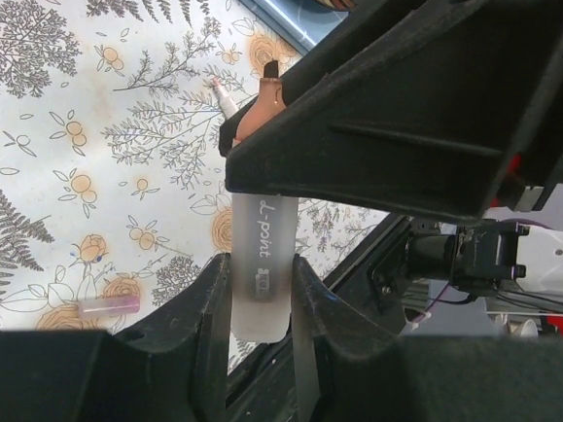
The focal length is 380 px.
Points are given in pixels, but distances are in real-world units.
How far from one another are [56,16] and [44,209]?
0.413ft

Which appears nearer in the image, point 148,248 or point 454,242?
point 148,248

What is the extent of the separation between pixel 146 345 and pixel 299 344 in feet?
0.152

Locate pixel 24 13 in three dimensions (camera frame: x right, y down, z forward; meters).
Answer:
(-0.158, -0.122, 0.228)

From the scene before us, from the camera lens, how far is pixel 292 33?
1.229 ft

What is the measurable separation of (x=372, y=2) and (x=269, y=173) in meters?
0.067

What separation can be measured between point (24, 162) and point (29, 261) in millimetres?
60

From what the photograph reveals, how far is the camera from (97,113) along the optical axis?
0.841ft

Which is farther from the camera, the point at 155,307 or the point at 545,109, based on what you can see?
the point at 155,307

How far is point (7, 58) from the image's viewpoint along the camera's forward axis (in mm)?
220

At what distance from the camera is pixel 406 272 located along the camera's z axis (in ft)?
1.740

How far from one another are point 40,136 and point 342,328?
0.234 metres

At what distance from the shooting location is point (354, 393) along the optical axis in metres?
0.052

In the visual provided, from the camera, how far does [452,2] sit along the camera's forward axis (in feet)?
0.312

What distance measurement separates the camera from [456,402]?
3.0 centimetres

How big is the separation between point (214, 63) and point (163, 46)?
48mm

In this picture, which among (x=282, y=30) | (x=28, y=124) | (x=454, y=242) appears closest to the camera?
(x=28, y=124)

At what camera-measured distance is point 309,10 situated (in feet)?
1.351

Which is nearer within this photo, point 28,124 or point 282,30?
point 28,124

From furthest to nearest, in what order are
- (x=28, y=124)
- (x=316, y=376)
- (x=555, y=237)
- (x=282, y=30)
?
(x=555, y=237) > (x=282, y=30) > (x=28, y=124) > (x=316, y=376)

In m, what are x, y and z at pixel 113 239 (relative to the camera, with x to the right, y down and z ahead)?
(-0.118, 0.020, 0.261)

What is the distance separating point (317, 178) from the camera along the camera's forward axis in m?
0.116

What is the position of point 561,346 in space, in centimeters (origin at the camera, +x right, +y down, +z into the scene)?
(2.4, 1.2, 3.4)
